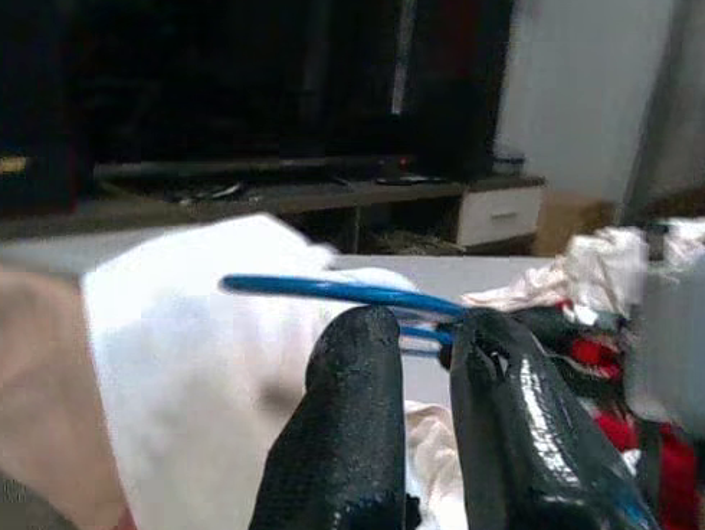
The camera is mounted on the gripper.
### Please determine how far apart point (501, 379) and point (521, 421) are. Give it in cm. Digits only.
0.8

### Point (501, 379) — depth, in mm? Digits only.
72

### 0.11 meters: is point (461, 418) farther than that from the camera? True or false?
False.

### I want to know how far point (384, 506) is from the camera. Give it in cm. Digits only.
5.9

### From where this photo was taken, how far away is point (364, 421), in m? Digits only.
0.066

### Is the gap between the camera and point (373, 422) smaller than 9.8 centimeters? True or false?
True.

